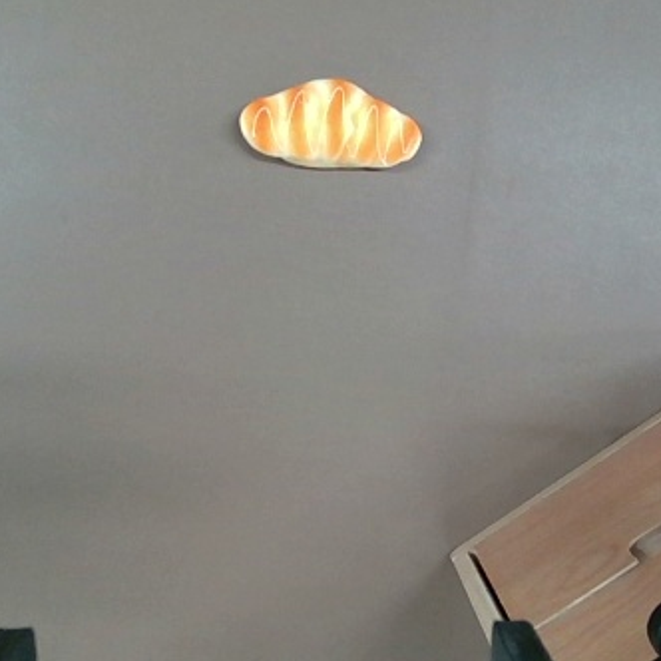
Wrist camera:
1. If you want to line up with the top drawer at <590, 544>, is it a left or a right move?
right
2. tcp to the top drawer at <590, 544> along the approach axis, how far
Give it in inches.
approximately 13.3 in
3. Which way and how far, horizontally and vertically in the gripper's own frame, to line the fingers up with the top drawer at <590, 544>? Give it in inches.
right by 7.8 in, down by 5.3 in
